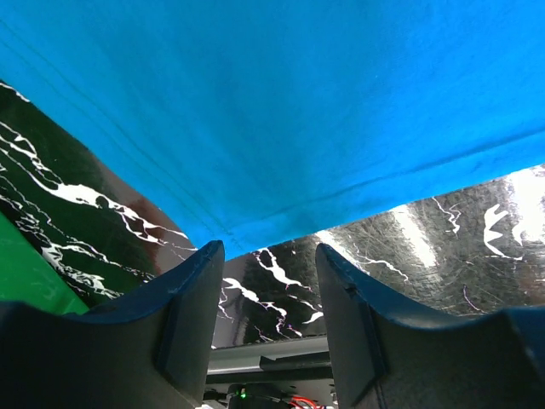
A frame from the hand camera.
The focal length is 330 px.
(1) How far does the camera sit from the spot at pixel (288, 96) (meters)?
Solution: 0.113 m
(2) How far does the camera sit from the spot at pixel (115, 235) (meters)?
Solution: 0.188 m
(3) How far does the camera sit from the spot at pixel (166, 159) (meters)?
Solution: 0.139 m
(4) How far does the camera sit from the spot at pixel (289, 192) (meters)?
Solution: 0.145 m
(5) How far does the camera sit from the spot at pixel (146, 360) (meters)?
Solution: 0.060 m
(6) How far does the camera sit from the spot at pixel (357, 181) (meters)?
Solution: 0.134 m
